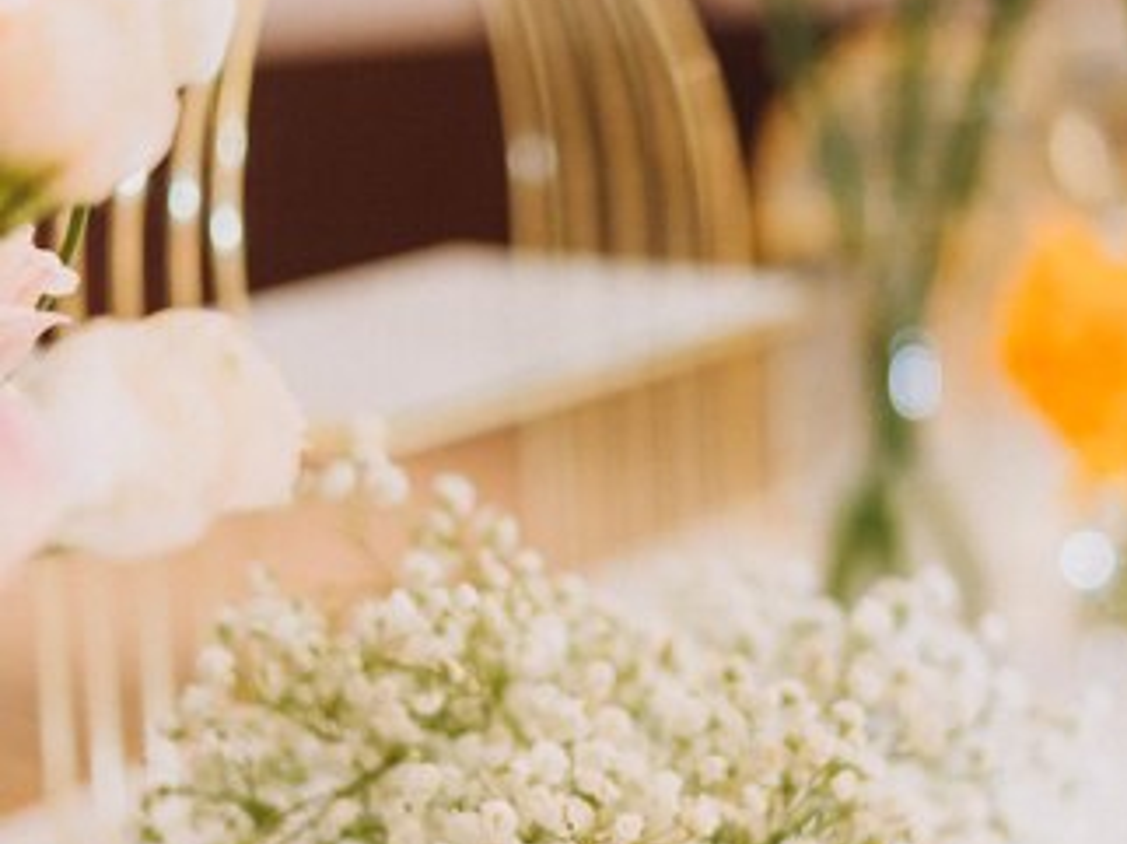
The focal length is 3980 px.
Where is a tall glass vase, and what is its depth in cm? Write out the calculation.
Pixel: (901, 278)
Edges: (901, 572), (908, 19)
Size in pixels = √((908 - 901)² + (572 - 19)²) = 553 px
True size ≈ 18.8 cm
Distance = focal length · true size / size in pixels = 3980 · 18.8 / 553 = 135.3 cm
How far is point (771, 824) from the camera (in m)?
0.898
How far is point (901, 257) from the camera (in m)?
1.345
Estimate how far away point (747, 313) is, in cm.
142.3
